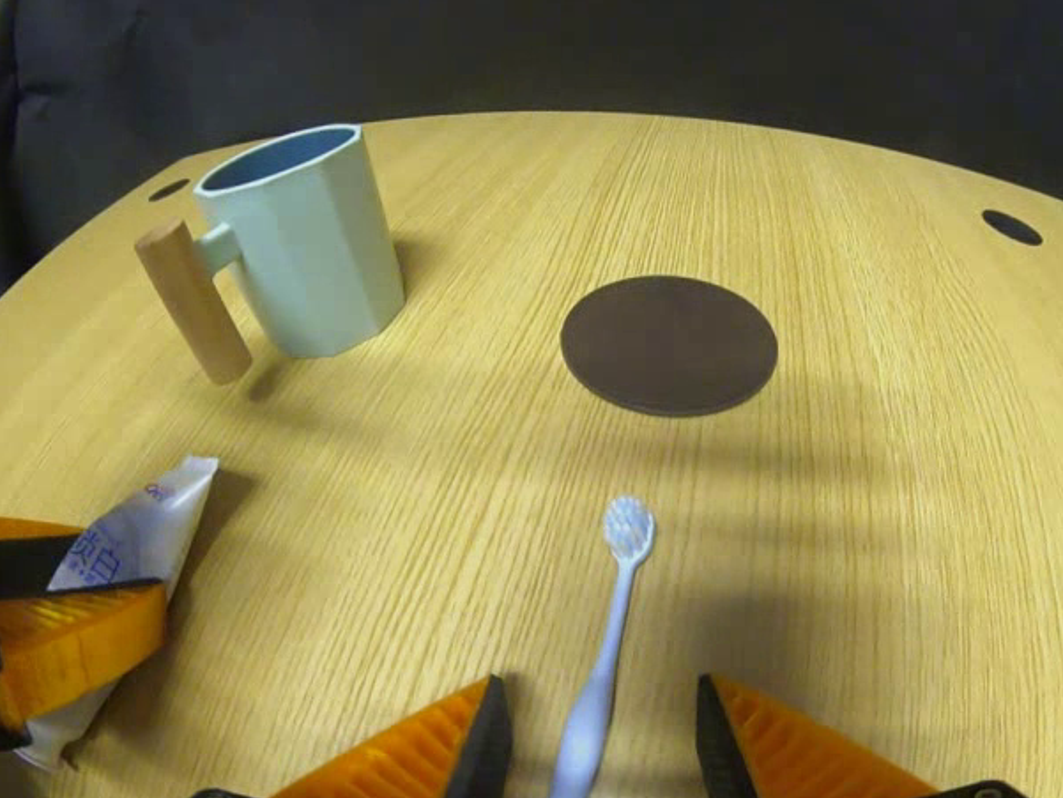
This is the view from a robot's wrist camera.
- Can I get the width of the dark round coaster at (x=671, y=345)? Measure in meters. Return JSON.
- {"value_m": 0.093}
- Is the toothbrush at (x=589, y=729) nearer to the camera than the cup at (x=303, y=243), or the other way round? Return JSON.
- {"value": "toothbrush"}
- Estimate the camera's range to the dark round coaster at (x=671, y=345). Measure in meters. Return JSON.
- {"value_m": 0.235}
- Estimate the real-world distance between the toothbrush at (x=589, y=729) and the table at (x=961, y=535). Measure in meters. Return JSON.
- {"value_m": 0.145}
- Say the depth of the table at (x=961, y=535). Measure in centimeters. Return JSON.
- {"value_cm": 16.9}
